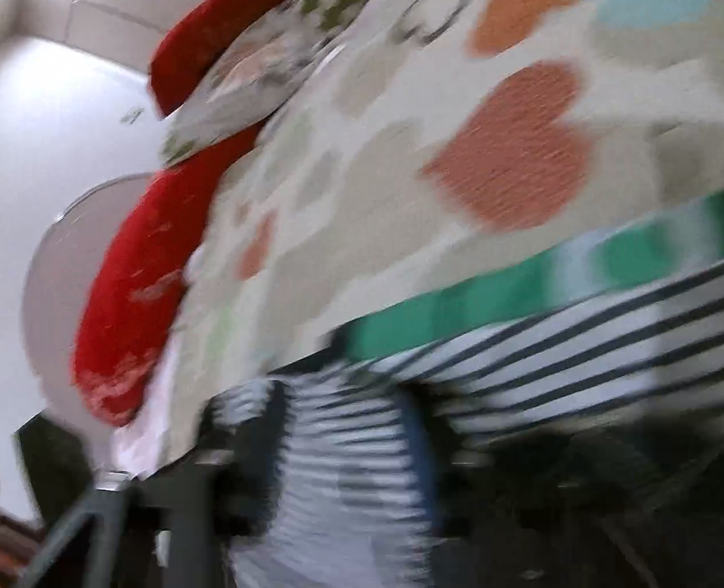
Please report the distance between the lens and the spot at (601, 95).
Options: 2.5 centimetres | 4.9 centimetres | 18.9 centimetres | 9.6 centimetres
9.6 centimetres
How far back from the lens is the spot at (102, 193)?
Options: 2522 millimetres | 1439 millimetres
1439 millimetres
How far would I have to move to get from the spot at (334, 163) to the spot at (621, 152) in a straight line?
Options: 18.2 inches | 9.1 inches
9.1 inches
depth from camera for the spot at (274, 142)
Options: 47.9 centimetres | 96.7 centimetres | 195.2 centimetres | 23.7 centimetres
47.9 centimetres
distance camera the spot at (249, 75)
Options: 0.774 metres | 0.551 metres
0.551 metres
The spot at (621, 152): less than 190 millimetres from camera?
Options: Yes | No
Yes
